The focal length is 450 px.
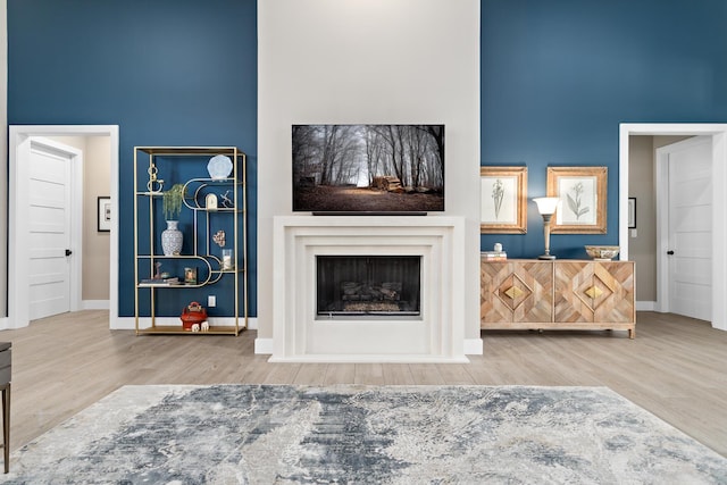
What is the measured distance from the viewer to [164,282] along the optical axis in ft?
15.1

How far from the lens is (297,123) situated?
3.89 metres

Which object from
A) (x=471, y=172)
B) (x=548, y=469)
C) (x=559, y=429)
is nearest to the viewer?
(x=548, y=469)

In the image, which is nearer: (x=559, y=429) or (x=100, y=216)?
(x=559, y=429)

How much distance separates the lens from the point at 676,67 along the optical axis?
16.2 feet

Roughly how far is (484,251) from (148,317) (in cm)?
375

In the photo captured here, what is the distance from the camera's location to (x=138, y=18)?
4.96 meters

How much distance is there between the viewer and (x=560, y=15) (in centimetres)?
494

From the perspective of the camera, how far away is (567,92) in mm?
4930

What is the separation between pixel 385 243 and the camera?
3.72m

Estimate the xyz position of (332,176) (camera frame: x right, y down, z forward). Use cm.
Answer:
(-25, -54, 365)

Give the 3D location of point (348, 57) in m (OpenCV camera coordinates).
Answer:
(-0.13, -1.61, 3.89)

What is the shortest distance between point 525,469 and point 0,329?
5497mm

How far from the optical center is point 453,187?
12.8 ft

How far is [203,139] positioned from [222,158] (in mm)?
434

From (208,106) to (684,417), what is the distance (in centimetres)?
493

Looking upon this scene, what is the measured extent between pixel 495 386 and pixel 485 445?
0.92 m

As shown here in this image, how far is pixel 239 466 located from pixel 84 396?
4.82 feet

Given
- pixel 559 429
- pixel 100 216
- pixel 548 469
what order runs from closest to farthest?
1. pixel 548 469
2. pixel 559 429
3. pixel 100 216

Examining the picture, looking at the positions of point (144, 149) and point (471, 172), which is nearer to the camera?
point (471, 172)

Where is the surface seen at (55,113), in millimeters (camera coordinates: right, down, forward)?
(-3433, -1442, 4992)

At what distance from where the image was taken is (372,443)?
2047mm

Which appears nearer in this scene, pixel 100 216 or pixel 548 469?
pixel 548 469
